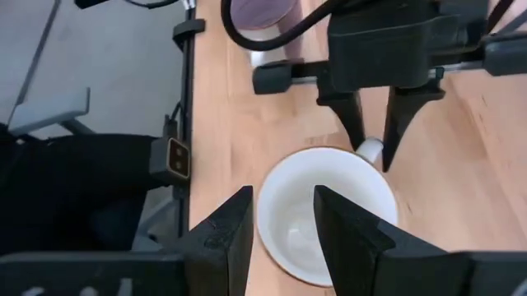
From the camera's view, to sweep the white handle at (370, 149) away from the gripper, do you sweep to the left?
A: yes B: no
B: no
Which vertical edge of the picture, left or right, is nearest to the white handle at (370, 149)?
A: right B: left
A: right
